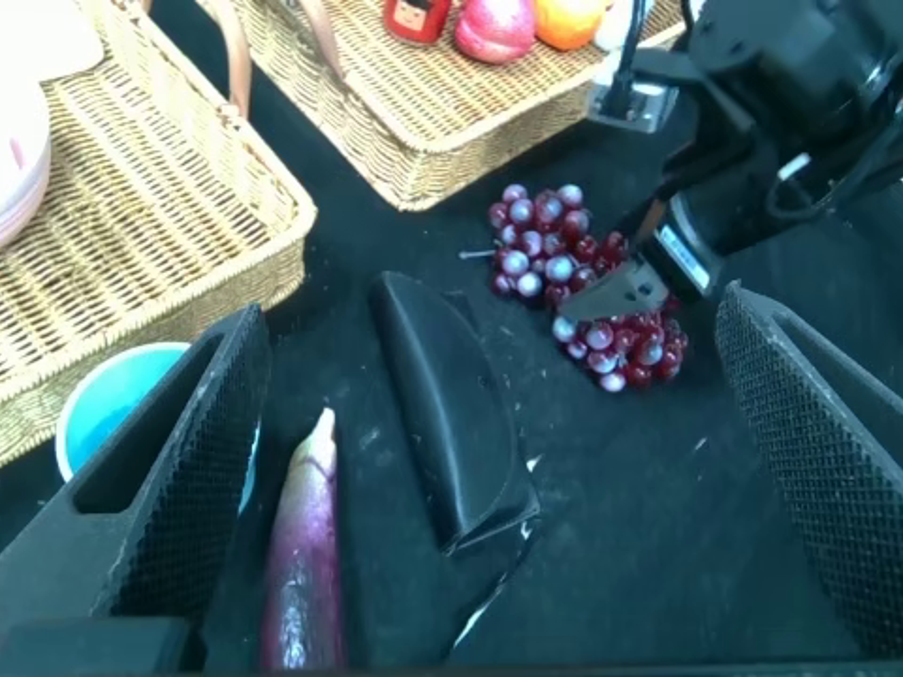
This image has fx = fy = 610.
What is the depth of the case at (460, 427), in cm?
38.1
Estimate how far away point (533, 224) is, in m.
0.44
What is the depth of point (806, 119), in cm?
26.5
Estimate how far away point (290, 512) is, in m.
0.31
